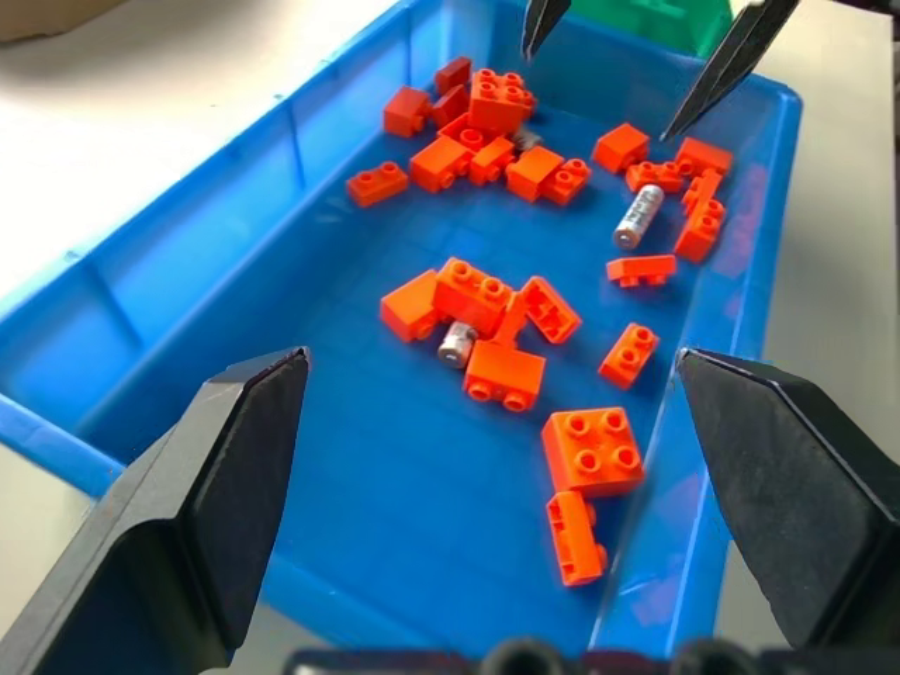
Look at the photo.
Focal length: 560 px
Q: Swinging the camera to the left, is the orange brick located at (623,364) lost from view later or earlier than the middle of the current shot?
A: Earlier
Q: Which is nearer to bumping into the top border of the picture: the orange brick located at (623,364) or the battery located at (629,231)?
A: The battery
